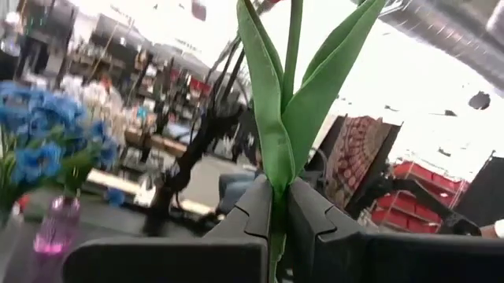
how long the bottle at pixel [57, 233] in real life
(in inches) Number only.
4.7
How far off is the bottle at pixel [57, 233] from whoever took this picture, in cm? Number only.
49.9
